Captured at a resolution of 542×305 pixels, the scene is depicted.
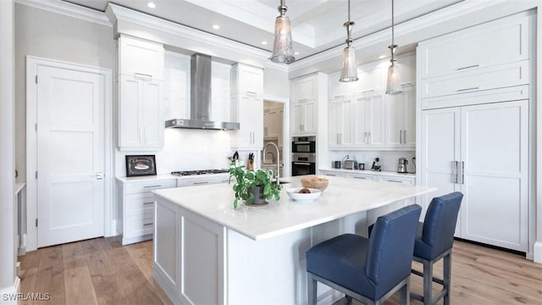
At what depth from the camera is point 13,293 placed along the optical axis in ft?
6.59

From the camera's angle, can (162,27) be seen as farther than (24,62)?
Yes

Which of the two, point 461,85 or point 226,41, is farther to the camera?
point 226,41

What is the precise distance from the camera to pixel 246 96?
4.88 metres

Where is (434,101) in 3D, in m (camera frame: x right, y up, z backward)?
(2.23, 0.70, -3.72)

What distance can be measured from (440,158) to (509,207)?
0.89 m

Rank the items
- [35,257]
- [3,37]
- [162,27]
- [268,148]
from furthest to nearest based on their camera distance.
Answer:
[268,148], [162,27], [35,257], [3,37]

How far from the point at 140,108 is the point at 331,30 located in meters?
3.31

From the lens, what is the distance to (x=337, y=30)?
4523 millimetres

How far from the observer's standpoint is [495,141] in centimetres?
322

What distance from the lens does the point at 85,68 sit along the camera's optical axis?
11.8 feet

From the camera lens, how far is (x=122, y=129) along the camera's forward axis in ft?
11.9

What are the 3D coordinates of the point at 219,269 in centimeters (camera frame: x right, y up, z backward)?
(-29, -66, -154)

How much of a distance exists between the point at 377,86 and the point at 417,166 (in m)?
1.56

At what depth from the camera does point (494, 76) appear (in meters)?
3.20

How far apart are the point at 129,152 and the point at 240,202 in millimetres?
2634

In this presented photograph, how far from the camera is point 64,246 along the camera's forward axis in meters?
3.42

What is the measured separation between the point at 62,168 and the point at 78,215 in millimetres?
653

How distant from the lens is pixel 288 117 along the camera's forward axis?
594cm

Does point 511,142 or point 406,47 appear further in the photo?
point 406,47

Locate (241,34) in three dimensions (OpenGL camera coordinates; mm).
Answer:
(-459, 1858, -4289)

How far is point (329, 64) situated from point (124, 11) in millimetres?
3325

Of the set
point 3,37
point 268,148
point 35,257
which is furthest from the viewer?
point 268,148
